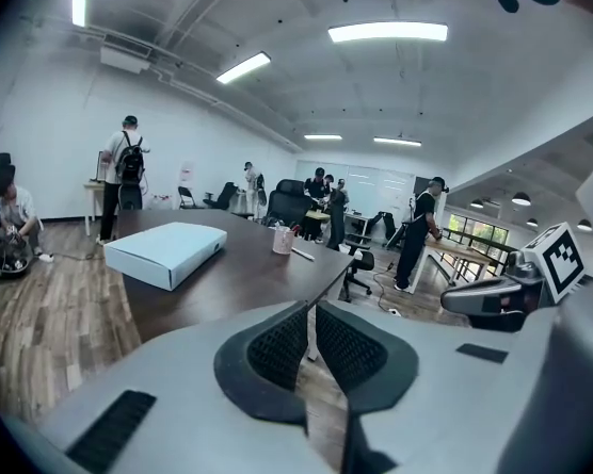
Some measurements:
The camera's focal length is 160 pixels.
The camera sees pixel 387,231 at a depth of fourteen feet.
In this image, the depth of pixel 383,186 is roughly fifteen feet.
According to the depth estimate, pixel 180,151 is ten feet from the camera.
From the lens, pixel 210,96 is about eight feet away.
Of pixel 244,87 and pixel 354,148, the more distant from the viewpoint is pixel 354,148.
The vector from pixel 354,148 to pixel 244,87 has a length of thirteen feet.
